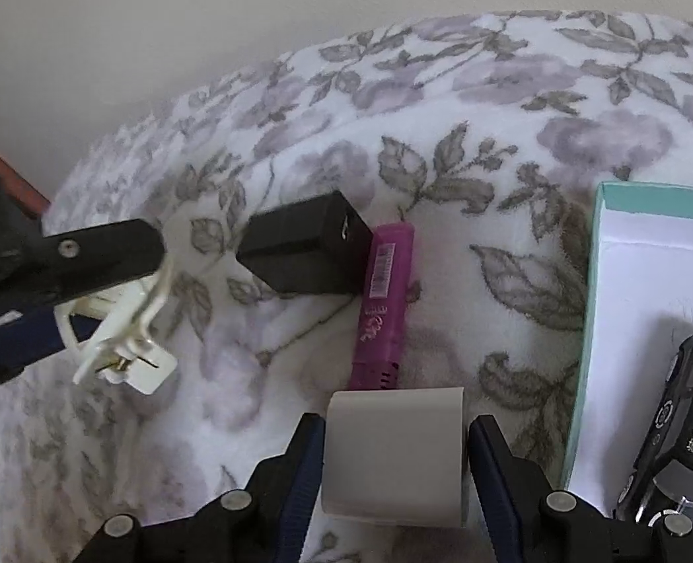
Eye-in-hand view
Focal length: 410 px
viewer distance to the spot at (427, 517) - 9.9 cm.
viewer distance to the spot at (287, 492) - 8.1 cm.
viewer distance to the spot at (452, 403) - 10.8 cm.
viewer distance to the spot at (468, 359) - 14.7 cm.
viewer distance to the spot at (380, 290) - 16.8 cm.
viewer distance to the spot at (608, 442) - 10.5 cm.
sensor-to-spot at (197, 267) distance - 25.8 cm.
